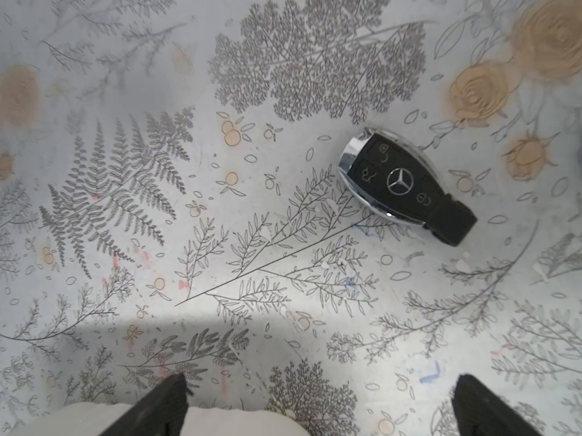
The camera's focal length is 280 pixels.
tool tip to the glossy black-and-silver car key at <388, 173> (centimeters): 10
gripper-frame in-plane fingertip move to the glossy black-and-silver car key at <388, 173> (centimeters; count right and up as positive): [3, 5]
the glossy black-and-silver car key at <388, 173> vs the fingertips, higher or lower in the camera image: higher
